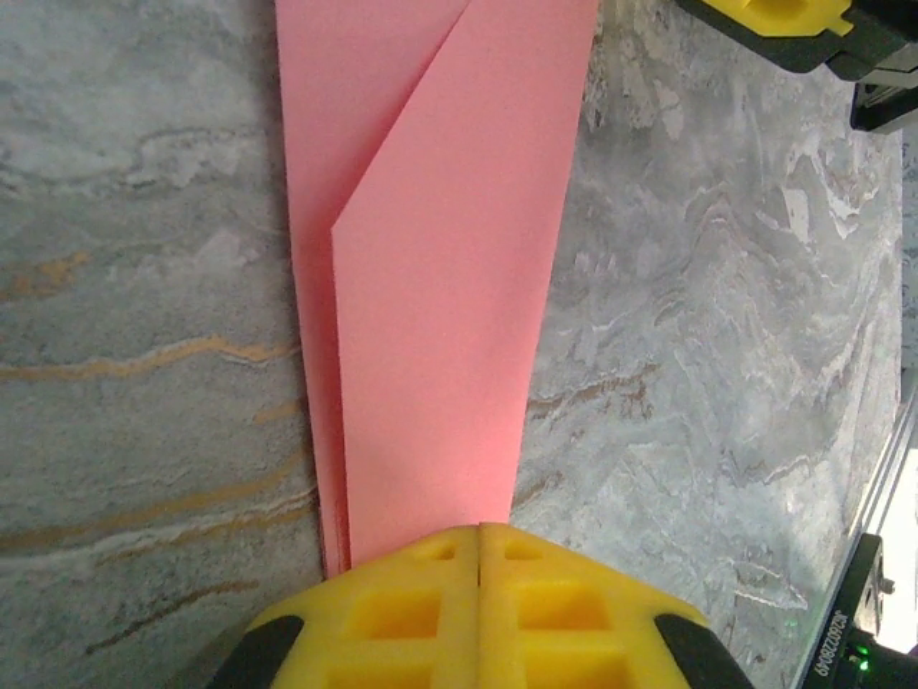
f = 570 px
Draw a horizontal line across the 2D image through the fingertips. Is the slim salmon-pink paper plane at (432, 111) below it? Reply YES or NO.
NO
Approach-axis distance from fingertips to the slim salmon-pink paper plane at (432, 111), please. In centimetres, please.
2.1
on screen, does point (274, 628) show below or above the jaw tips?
below
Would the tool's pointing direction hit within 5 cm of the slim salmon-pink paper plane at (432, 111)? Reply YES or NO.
NO
